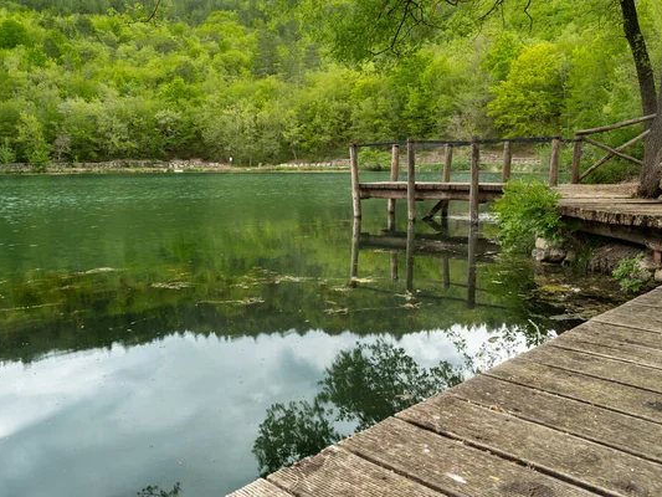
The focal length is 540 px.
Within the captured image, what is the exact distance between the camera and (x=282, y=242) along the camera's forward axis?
13.3 meters

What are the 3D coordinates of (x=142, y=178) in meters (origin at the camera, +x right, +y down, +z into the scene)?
(-18.41, -6.84, 52.75)

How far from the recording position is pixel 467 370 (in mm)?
5231

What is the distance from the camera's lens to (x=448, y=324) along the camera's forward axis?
21.7 ft

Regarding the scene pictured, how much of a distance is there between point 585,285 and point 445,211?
10334 millimetres

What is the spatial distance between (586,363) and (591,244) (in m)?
7.30

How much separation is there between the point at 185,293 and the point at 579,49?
197ft

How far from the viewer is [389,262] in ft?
34.7

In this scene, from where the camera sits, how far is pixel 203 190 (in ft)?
113

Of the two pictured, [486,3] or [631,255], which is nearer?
[631,255]

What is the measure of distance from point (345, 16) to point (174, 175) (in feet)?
167

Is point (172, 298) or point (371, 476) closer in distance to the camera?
point (371, 476)

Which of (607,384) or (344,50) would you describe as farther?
(344,50)

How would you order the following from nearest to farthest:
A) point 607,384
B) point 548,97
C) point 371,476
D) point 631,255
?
point 371,476 → point 607,384 → point 631,255 → point 548,97

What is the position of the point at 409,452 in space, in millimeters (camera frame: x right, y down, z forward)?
(225, 589, 1561)

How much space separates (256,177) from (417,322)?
166ft

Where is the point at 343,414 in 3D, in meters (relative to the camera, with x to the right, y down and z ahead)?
(0.10, 1.35, 4.40)

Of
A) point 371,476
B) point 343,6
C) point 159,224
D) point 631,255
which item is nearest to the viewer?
point 371,476

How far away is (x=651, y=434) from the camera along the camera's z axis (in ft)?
5.48

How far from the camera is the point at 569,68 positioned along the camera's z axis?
57.2 metres

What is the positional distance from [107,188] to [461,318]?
34.9m

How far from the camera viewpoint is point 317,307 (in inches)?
291

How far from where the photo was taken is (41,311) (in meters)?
7.26
